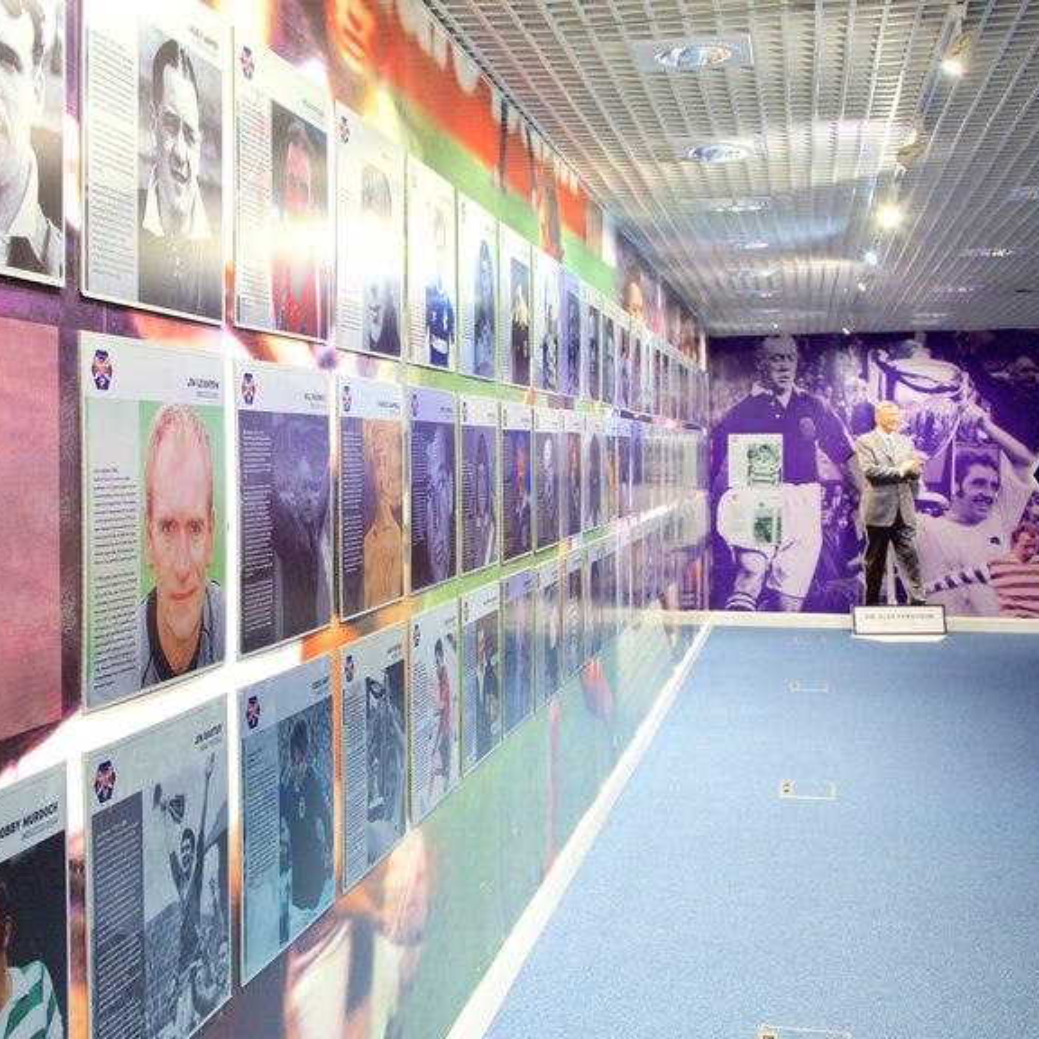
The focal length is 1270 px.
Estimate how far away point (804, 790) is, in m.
5.293
